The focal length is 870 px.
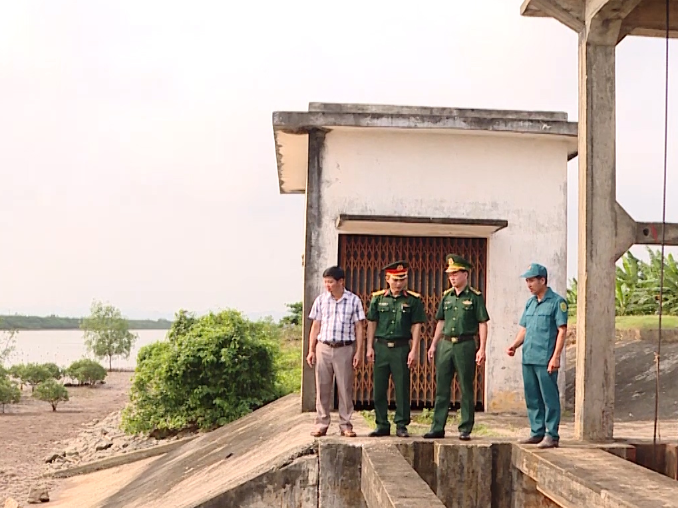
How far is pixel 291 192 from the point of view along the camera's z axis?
1545cm

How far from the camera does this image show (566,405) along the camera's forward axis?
1092 centimetres

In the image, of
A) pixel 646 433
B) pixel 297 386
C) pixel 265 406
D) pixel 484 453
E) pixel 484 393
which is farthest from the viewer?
pixel 297 386

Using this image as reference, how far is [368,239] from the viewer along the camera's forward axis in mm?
10991

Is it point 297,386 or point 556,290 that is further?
point 297,386

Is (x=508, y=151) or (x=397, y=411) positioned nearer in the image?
(x=397, y=411)

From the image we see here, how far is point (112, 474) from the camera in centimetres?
1344

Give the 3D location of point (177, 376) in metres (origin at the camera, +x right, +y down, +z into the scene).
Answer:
(-2.76, 2.09, 14.73)

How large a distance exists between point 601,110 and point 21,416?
19.7m

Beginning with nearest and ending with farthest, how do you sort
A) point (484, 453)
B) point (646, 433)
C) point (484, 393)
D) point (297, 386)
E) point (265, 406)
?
point (484, 453) < point (646, 433) < point (484, 393) < point (265, 406) < point (297, 386)

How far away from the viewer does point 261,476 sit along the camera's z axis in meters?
6.55

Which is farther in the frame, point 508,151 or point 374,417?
point 508,151

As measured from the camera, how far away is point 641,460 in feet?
22.1

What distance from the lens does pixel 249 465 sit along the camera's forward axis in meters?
7.48

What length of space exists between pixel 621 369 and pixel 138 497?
7.46 m

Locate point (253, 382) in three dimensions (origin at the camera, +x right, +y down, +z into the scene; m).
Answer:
(-1.46, 2.21, 14.77)

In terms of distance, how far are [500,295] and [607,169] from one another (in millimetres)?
3839

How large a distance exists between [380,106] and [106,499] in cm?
601

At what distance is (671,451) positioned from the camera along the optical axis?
6746 mm

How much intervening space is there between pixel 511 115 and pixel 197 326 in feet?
23.5

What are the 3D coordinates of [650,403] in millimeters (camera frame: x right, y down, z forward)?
(4091, 1963, 11277)

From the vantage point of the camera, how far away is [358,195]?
417 inches

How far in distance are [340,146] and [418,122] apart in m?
0.99
